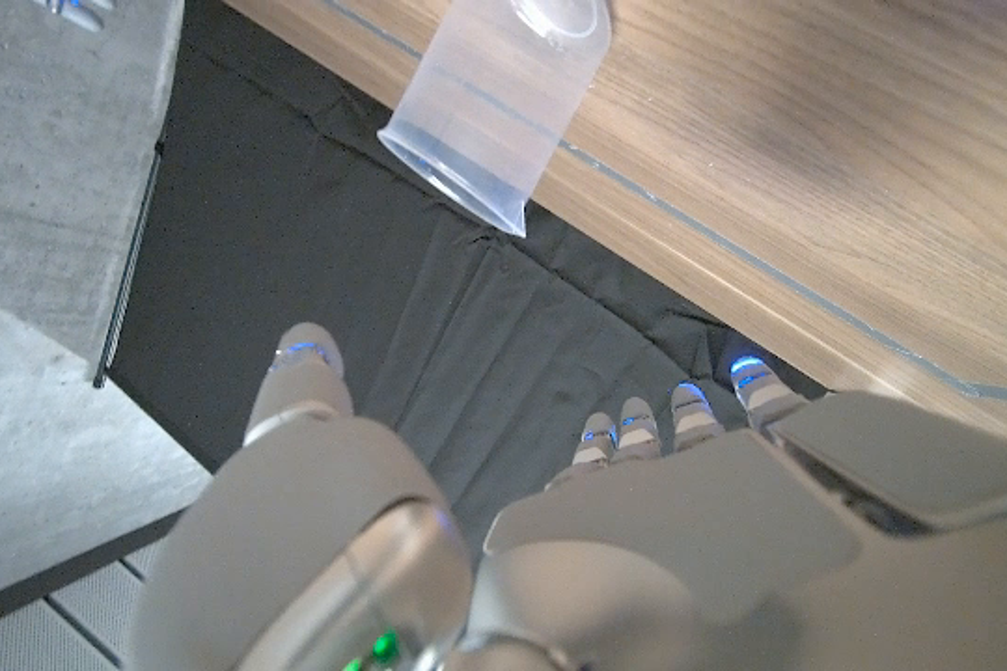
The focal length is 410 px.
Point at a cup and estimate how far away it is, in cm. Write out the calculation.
Location: (493, 103)
Endpoints: (423, 57), (569, 122)
Size in pixels = sqrt((569 - 423)^2 + (122 - 57)^2) = 160 px
Actual size ≈ 6.4 cm
Distance from the camera = focal length * actual size / size in pixels = 410 * 6.4 / 160 = 16.4 cm
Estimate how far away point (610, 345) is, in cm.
62.9
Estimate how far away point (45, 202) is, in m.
0.631
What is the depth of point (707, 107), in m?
0.185
